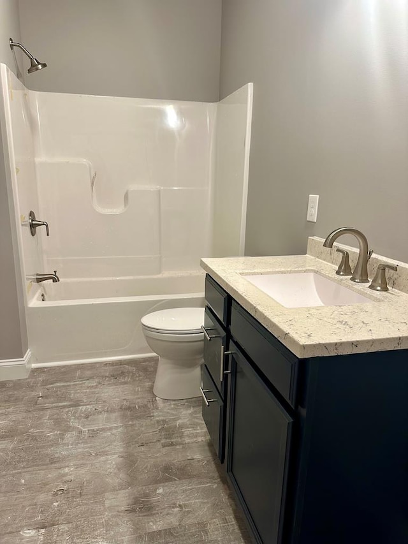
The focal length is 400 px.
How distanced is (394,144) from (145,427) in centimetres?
165

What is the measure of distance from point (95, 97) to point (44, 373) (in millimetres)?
2001

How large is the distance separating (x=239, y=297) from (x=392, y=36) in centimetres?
98

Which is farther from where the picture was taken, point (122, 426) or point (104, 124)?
point (104, 124)

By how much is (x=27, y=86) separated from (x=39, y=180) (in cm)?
66

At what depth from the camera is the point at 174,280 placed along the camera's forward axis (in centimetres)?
327

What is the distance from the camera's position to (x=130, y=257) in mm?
3217

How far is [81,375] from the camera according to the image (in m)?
2.46

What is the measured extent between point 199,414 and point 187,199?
1.83m

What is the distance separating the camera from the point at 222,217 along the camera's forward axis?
3125 mm

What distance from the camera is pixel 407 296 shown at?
1.23 metres

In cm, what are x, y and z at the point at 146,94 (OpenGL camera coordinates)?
(-44, 138, -307)

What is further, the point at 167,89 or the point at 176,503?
the point at 167,89

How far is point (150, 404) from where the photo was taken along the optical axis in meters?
2.18

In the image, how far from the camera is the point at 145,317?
7.30 ft

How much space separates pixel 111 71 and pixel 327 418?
292 cm

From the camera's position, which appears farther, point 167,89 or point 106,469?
point 167,89

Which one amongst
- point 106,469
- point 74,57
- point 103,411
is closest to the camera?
point 106,469

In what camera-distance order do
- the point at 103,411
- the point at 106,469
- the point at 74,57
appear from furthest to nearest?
1. the point at 74,57
2. the point at 103,411
3. the point at 106,469

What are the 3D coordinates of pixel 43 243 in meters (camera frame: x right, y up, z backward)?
(-1.23, 0.21, -3.03)

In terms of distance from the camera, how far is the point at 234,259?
1687 mm

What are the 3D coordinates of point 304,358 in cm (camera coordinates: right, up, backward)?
(22, -19, -87)

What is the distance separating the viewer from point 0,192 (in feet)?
7.23
